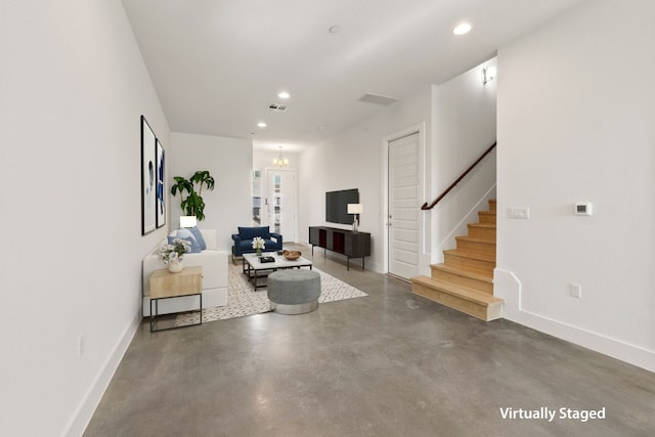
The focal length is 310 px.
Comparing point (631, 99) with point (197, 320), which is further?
point (197, 320)

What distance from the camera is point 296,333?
9.80 ft

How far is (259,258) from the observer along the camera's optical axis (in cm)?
485

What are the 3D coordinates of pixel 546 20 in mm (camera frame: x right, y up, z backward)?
(2107, 1905, -2945)

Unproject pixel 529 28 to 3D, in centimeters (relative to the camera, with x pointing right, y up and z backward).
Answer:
(202, 190, -305)

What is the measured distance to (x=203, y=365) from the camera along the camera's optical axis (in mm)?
2375

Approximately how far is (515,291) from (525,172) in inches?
49.6

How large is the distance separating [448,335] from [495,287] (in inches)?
38.8

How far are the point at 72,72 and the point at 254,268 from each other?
3.09 meters

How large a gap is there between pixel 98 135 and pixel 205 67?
2150 mm

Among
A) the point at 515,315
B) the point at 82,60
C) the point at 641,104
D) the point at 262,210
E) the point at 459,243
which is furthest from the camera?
the point at 262,210

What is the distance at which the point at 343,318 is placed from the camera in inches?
132

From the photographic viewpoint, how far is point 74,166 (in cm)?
166

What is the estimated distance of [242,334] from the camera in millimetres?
2961

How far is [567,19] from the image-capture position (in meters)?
2.82

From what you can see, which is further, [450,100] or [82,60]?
[450,100]

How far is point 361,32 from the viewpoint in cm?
302

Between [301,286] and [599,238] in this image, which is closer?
[599,238]

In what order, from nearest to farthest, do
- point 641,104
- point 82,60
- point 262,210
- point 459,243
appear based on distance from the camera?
1. point 82,60
2. point 641,104
3. point 459,243
4. point 262,210

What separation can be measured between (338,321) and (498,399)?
1648 mm

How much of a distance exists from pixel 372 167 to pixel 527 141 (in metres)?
2.97

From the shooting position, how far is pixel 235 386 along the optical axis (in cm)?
210

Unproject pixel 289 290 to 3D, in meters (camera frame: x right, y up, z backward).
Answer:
(-0.43, -0.81, -3.46)
